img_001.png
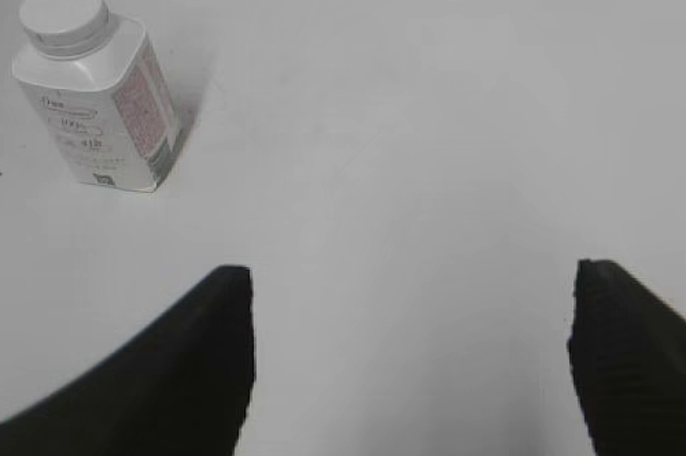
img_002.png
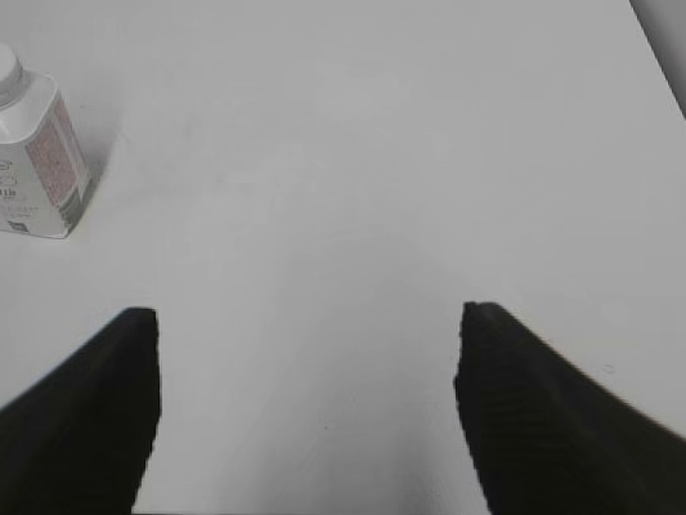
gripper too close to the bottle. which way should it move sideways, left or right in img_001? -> Right
